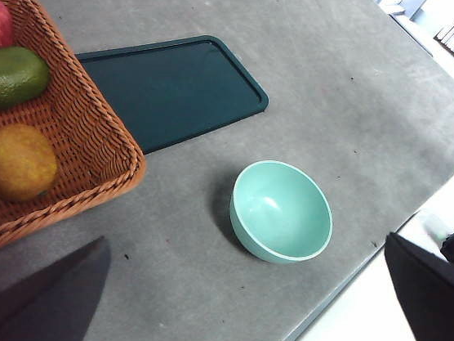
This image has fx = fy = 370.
- Relative to the claw's center line in the wrist camera, how far up or down is the green fruit at pixel 15,75?
- Up: 1.8 centimeters
- Is the wicker basket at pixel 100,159 to the gripper's left or to its right?
- Left
- Sideways distance, fingertips to the green fruit at pixel 15,75?
- Left: 22.6 centimeters
